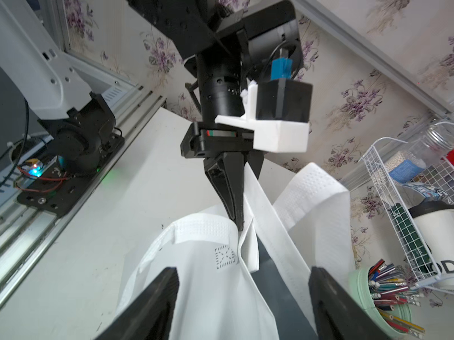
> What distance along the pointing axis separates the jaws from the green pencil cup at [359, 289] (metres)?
About 0.160 m
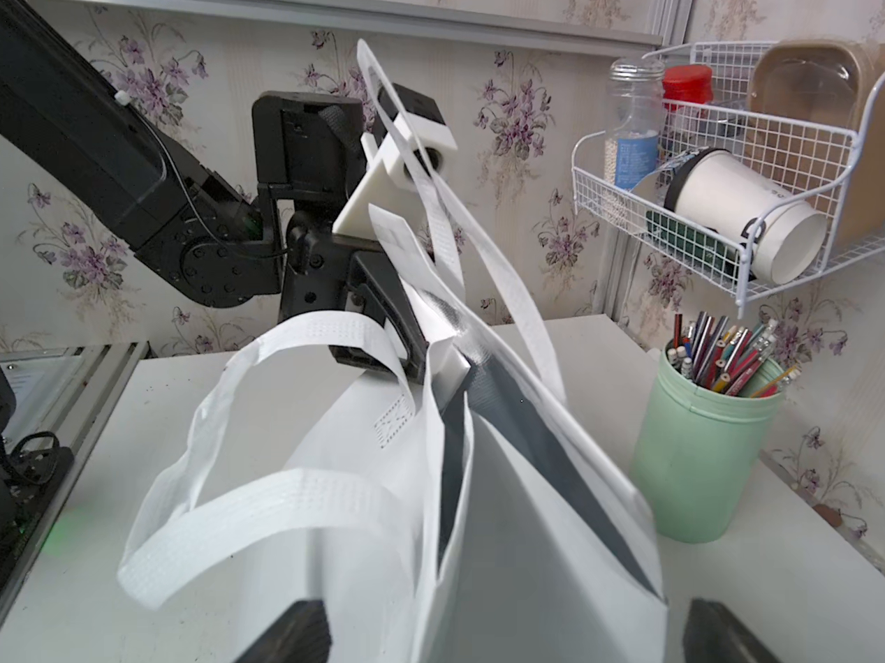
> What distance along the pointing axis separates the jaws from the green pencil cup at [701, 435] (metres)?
About 0.262 m
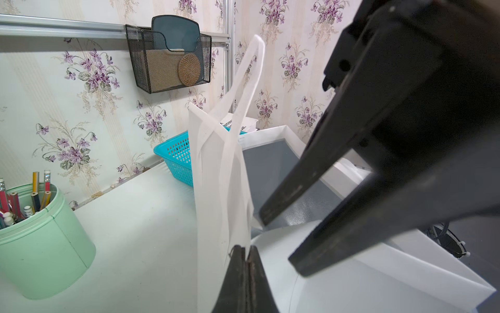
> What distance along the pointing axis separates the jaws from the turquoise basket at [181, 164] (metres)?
About 0.340 m
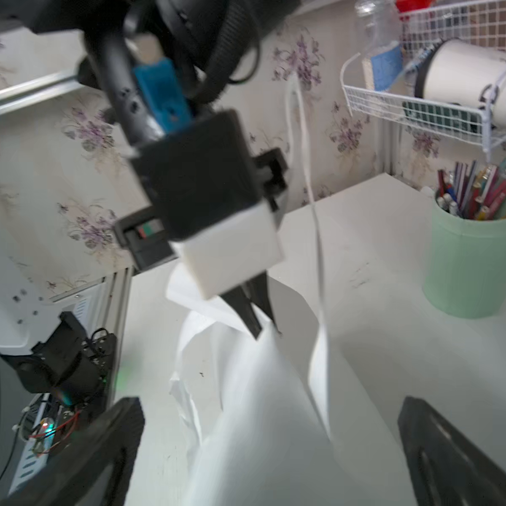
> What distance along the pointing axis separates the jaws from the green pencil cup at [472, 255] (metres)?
About 0.247 m
